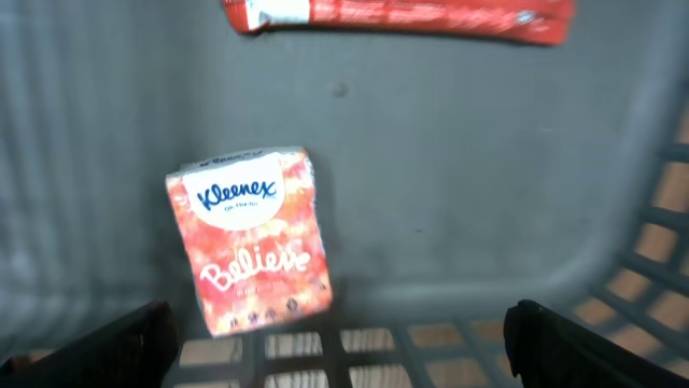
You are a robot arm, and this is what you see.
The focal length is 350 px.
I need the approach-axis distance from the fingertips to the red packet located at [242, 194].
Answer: Still 4.9 cm.
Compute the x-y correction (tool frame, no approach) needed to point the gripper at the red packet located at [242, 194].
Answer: Shift 3.9 cm to the left and 1.3 cm up.
